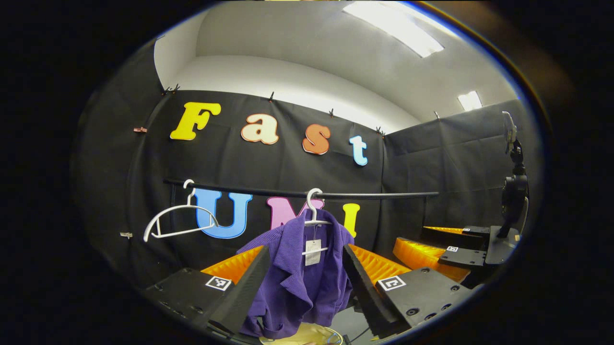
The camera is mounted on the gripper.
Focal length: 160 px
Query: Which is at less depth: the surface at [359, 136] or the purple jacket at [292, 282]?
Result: The purple jacket at [292, 282] is the nearer one.
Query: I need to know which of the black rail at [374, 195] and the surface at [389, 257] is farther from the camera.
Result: It's the surface at [389, 257].
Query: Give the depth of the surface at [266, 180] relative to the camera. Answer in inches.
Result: 32.4 in from the camera.
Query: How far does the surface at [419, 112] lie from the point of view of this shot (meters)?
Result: 2.406 m, roughly.
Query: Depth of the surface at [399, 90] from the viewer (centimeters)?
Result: The depth is 203.1 cm.
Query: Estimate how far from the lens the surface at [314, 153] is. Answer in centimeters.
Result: Estimated at 99.4 cm.
